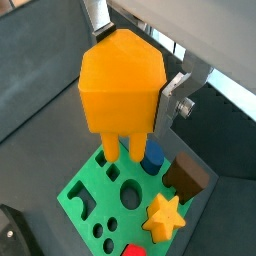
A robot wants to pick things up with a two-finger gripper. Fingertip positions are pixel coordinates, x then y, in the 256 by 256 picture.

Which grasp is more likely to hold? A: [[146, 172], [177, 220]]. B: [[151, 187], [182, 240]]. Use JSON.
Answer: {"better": "B", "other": "finger_hits_object"}

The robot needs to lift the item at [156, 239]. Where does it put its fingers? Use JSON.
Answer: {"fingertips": [[152, 191], [174, 243]]}

